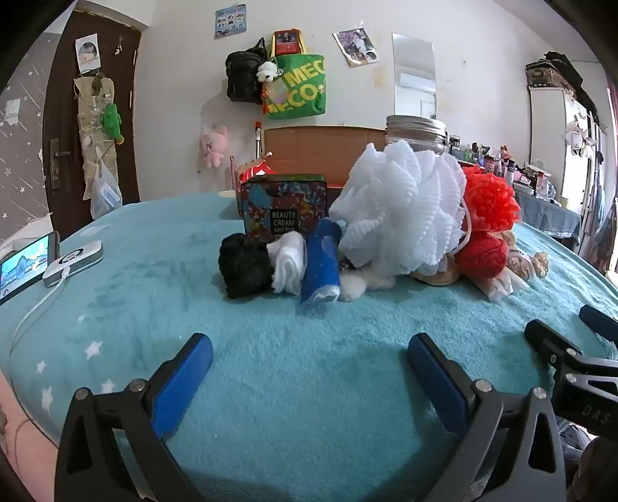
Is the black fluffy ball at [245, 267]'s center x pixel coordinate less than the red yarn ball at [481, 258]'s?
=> yes
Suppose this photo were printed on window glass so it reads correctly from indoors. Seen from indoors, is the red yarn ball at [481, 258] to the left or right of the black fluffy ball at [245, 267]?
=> right
